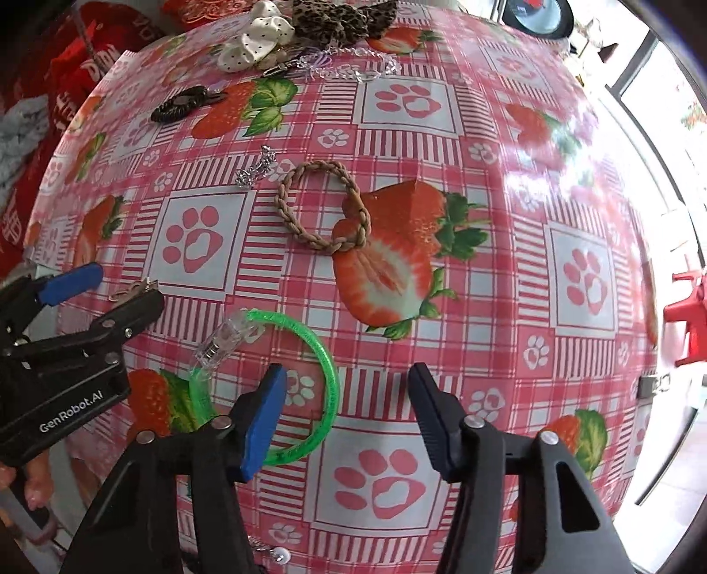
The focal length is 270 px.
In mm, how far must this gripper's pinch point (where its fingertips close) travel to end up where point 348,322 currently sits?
26

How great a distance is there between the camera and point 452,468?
0.06m

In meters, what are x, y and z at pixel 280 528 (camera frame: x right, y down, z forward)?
(-0.038, 0.132, 0.113)

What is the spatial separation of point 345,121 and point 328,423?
0.593 feet

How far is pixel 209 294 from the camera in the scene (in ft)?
0.46

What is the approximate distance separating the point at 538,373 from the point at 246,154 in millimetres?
224

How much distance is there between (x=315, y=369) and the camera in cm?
12.9

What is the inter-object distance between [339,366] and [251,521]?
0.372ft

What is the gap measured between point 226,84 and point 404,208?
0.21 metres

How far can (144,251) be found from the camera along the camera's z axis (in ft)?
0.48

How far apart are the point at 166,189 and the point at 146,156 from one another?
6.4 cm

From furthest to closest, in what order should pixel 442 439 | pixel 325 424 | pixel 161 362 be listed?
pixel 161 362 > pixel 325 424 > pixel 442 439

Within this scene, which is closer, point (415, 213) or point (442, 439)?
point (442, 439)

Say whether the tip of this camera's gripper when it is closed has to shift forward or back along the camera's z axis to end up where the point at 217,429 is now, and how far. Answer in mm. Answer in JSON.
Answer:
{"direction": "back", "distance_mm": 60}

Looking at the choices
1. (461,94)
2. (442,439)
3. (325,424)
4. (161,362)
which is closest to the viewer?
(442,439)

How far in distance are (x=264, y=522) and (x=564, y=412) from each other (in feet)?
0.62

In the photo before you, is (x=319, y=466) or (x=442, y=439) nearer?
(x=442, y=439)

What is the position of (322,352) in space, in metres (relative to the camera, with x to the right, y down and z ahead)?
(-0.010, 0.022, 0.116)

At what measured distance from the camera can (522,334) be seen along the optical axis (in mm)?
123

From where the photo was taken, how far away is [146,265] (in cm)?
14.5

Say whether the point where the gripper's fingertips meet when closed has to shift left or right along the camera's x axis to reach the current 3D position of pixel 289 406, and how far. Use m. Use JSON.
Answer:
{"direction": "left", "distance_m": 0.029}

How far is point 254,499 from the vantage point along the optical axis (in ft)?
0.39

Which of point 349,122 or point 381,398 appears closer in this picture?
point 381,398

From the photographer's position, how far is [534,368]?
0.12m

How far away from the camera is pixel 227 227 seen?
14.5cm

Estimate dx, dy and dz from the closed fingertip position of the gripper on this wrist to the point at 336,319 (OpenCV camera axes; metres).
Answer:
(-0.006, -0.028, 0.003)

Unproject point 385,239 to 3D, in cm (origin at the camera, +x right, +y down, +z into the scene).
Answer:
(2.0, -3.2, 13.7)
